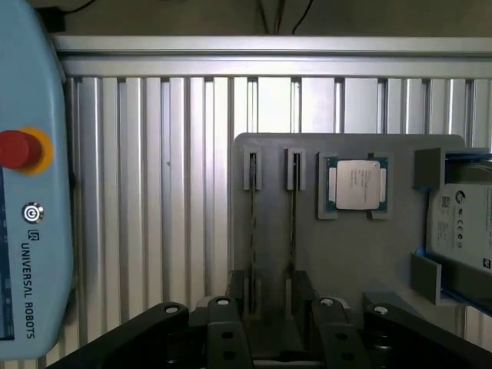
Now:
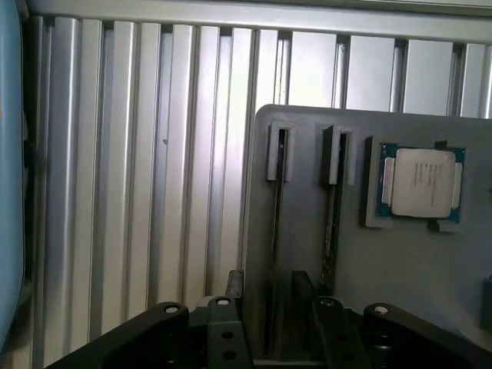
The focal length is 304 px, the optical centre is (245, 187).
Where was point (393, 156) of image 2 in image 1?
[335, 166]
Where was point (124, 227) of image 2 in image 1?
[142, 230]
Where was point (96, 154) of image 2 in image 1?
[118, 176]
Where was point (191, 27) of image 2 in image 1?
[182, 78]
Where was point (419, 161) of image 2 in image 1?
[354, 168]
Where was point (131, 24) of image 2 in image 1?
[139, 79]
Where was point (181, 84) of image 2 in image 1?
[178, 121]
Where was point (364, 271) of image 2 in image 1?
[321, 252]
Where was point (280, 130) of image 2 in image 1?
[250, 153]
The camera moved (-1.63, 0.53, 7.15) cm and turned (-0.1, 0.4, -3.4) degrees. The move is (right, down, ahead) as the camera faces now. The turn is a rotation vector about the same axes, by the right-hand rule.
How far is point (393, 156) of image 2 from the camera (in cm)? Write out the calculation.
Same point in image 1: (335, 166)
Lens distortion: small
With the camera's turn undone = (335, 166) rotated by (0.1, -0.4, 3.4) degrees = (334, 171)
Shift in x = 334 − 393 = -59 px
Pixels from centre = 334 − 245 = 89 px
Depth = (focal length × move right − pixels from centre × move ahead) ÷ shift = (304 × (-1.63) − 89 × 7.15) ÷ (-59) = (-495.52 − 636.35) ÷ (-59) = -1131.87 ÷ (-59) = 19.2 cm
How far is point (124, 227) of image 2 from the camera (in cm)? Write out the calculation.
Same point in image 1: (142, 230)
Lens distortion: small
With the camera's turn undone = (142, 230) rotated by (0.1, -0.4, 3.4) degrees = (137, 223)
Shift in x = 137 − 124 = 13 px
Pixels from centre = 137 − 245 = -108 px
Depth = (focal length × move right − pixels from centre × move ahead) ÷ shift = (304 × (-1.63) − (-108) × 7.15) ÷ 13 = (-495.52 − (-772.2)) ÷ 13 = 276.68 ÷ 13 = 21.3 cm
